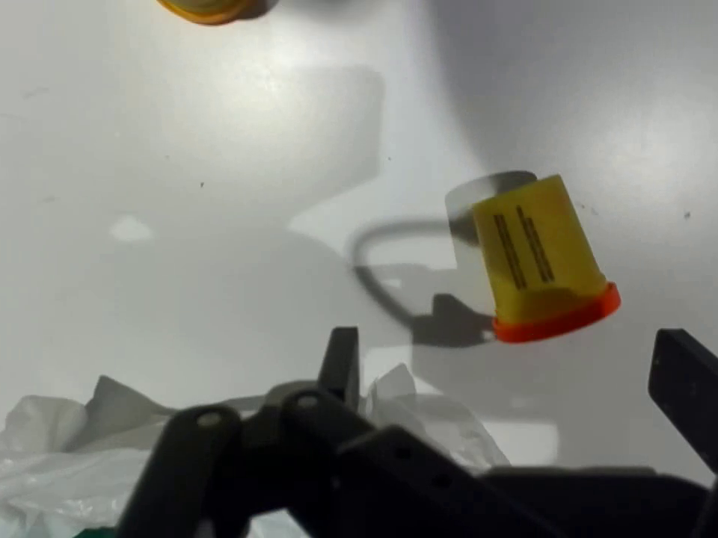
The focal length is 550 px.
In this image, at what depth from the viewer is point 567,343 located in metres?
0.251

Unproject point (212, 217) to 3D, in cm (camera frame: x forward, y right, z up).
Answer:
(25.6, -6.6, 2.3)

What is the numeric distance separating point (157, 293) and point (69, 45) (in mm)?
112

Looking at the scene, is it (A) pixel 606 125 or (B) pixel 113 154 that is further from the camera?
(B) pixel 113 154

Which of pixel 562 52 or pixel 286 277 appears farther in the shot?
pixel 286 277

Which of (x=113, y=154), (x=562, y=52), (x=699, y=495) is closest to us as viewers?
(x=699, y=495)

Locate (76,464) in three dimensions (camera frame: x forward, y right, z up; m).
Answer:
(0.228, -0.112, -0.078)

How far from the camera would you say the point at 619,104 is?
0.222m

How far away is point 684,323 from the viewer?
242 mm

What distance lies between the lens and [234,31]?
0.766ft

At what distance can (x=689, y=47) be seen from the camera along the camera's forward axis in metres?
0.213

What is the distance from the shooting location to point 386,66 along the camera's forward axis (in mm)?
229

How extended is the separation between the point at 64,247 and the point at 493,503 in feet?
0.822

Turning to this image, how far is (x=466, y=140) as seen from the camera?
0.233 metres

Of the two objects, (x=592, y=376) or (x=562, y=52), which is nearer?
(x=562, y=52)

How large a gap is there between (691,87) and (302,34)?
0.162 metres

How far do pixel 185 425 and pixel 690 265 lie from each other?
224 millimetres

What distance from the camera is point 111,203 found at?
259 millimetres

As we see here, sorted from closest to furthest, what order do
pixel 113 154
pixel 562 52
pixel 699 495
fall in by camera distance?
1. pixel 699 495
2. pixel 562 52
3. pixel 113 154

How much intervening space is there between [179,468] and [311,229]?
0.164 metres

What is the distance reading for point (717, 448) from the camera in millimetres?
122

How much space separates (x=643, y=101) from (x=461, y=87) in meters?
0.076

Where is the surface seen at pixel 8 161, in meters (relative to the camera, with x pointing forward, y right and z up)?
(0.259, -0.156, 0.048)
